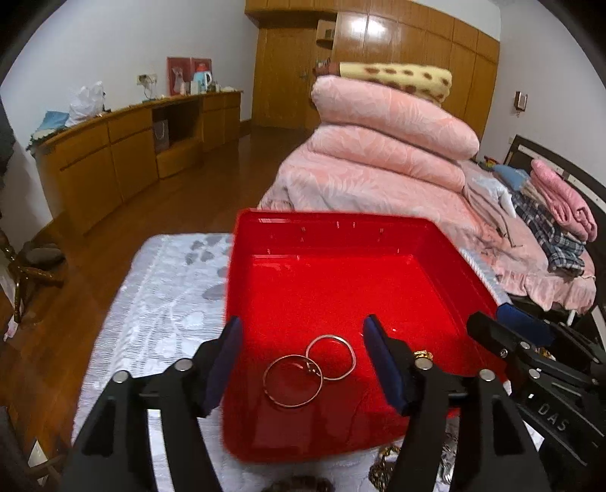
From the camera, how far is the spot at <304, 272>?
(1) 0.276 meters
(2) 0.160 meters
(1) 0.276 meters
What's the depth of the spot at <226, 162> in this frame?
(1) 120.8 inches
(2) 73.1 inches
(2) 73.1 inches
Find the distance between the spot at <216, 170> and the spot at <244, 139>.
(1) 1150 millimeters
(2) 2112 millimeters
(1) 1150 millimeters
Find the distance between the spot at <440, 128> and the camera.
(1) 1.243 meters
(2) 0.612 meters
(2) 0.612 meters
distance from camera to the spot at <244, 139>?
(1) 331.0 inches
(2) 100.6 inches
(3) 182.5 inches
(2) 100.6 inches
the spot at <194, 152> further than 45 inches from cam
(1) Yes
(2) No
(1) Yes
